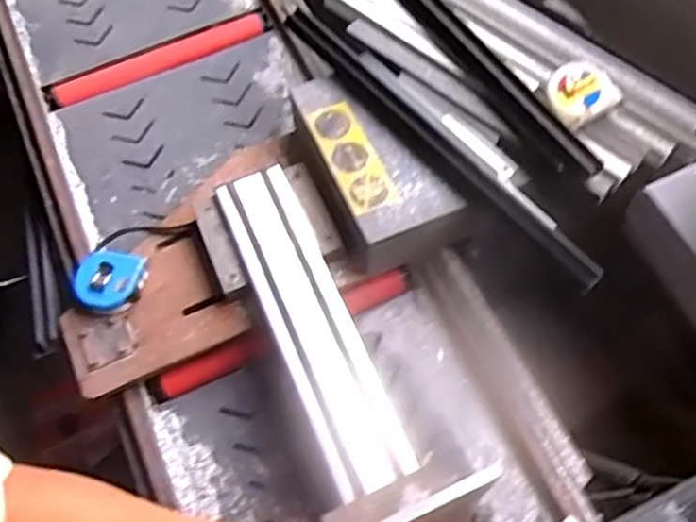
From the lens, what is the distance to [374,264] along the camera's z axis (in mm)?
807

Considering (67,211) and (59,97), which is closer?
(67,211)

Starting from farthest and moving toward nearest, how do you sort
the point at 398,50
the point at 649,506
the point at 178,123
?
the point at 178,123 → the point at 398,50 → the point at 649,506

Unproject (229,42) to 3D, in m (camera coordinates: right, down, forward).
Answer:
(-0.165, -0.306, 1.016)

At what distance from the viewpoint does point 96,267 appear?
800 millimetres

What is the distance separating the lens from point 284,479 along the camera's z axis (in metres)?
0.769

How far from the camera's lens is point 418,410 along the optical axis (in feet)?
2.607

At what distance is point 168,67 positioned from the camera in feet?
3.267

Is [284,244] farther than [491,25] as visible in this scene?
No

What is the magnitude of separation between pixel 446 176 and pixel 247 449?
1.180 ft

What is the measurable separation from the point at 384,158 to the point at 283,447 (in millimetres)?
327

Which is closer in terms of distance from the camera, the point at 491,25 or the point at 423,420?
the point at 423,420

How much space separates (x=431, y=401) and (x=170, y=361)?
0.283 metres

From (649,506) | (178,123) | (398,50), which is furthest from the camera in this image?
(178,123)

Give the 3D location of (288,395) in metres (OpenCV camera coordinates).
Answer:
(-0.064, 0.146, 0.794)

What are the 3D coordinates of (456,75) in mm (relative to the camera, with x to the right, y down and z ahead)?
(125, -213, 835)

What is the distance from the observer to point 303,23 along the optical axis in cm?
86.3

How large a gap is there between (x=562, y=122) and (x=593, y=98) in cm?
3.9

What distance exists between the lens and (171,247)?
834mm

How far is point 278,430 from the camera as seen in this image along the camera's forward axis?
0.784 meters

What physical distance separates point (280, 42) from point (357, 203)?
0.357 meters

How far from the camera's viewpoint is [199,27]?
1.036 metres

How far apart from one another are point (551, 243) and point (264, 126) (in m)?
0.420
